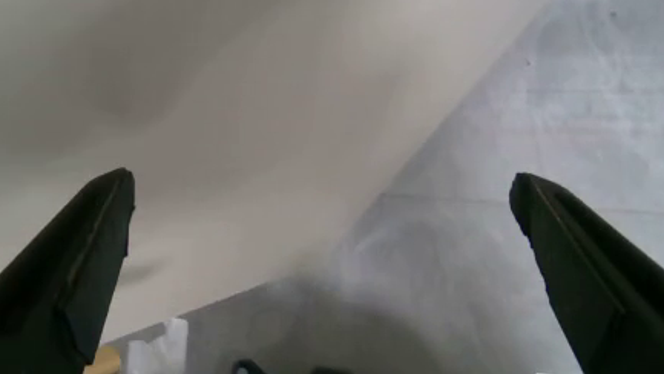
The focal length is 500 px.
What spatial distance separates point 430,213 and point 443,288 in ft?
0.343

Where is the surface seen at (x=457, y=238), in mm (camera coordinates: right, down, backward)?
(171, 71, -702)

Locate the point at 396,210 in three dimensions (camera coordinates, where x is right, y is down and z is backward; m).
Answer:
(0.091, 0.034, -0.727)

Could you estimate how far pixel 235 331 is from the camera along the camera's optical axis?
0.772 metres

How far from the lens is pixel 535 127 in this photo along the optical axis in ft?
2.264

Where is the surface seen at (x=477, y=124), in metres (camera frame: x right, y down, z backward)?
(0.198, -0.085, -0.709)

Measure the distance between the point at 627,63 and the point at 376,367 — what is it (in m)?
0.517

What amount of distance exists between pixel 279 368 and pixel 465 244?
328 millimetres

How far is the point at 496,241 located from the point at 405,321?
0.538 ft

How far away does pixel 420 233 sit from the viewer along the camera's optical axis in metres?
0.715

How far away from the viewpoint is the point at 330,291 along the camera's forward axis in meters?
0.739

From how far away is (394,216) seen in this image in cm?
72.7

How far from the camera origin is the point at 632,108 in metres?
0.664

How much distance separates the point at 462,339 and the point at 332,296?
187 mm

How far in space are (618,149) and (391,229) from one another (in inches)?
11.89

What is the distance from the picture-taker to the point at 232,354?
30.27 inches

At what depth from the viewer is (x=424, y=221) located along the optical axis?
0.715 meters

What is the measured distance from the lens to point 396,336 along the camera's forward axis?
0.710 meters
